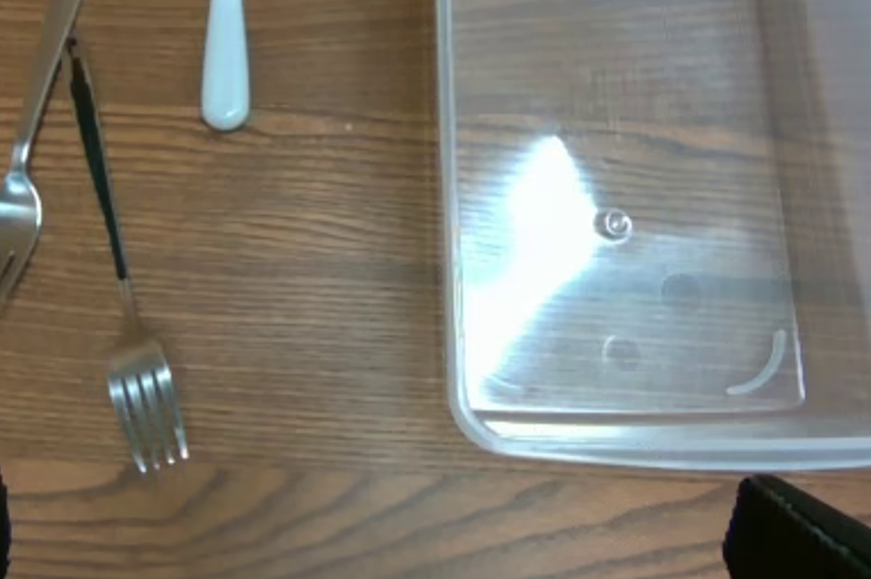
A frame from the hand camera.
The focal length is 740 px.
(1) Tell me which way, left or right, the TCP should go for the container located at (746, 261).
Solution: Going by the photo, right.
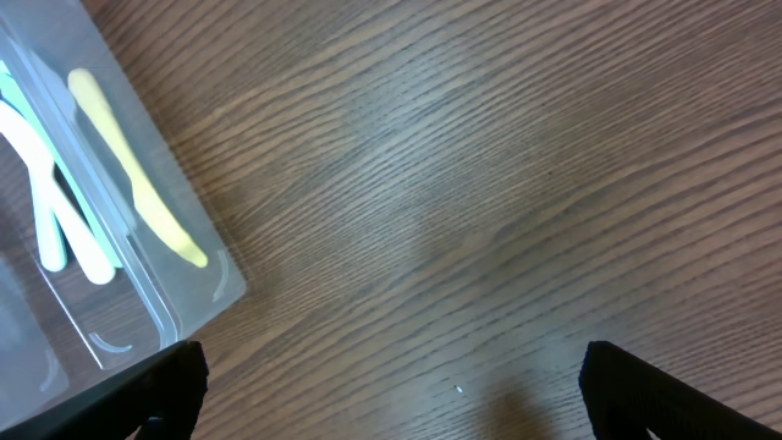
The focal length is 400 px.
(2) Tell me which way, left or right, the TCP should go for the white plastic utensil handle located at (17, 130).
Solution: Going by the photo, left.
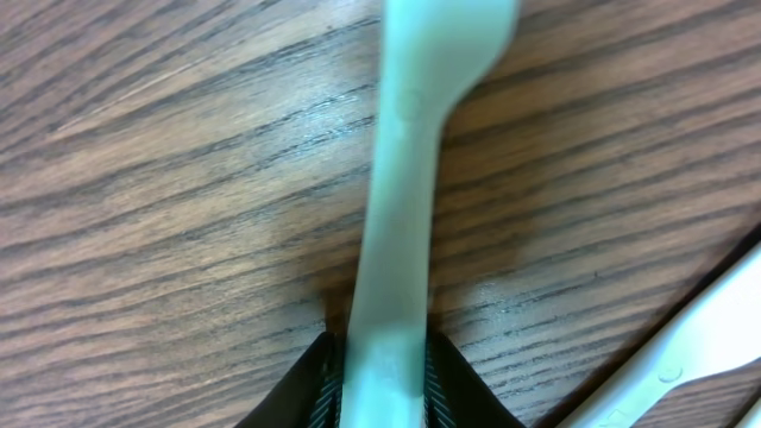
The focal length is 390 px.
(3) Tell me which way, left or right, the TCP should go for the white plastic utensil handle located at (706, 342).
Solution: Going by the photo, right.
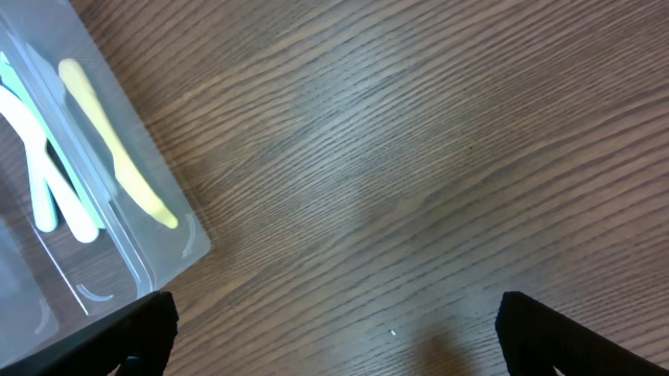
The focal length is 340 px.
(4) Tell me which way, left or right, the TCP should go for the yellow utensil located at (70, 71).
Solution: Going by the photo, left.
